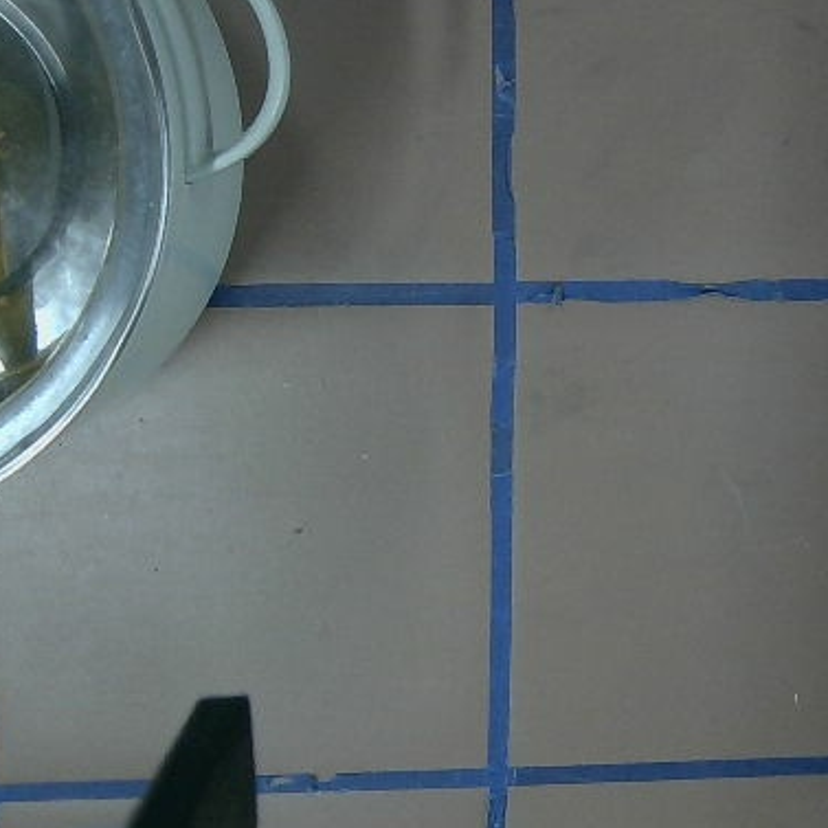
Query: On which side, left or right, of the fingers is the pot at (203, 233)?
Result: left
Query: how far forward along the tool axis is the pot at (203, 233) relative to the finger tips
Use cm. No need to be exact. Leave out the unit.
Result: 20
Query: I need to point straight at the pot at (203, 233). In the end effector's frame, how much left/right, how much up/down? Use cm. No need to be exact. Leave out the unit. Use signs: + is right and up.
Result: -11, 7
